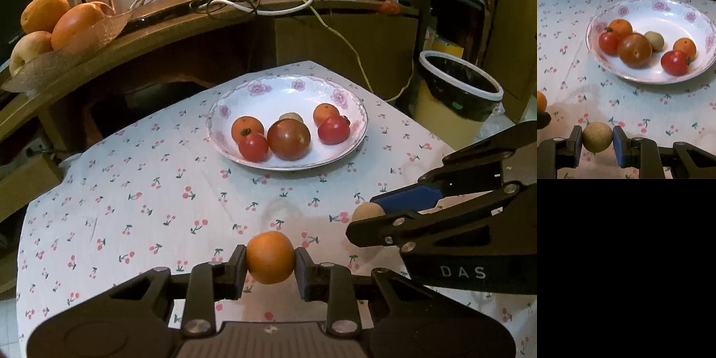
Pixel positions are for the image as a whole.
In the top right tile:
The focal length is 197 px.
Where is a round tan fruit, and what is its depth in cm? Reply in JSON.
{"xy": [597, 137], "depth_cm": 13.1}
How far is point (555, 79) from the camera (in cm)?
26.3
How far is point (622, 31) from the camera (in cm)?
25.6
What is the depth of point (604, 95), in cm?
23.3
